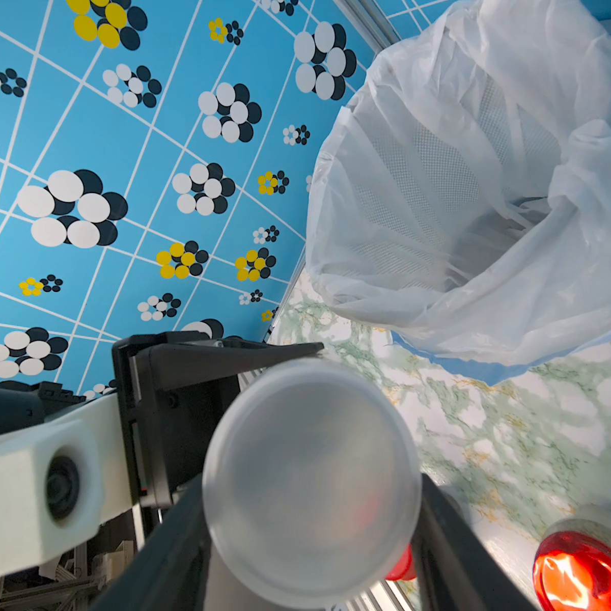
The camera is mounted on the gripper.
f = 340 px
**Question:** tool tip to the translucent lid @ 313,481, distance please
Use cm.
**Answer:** 1.3 cm

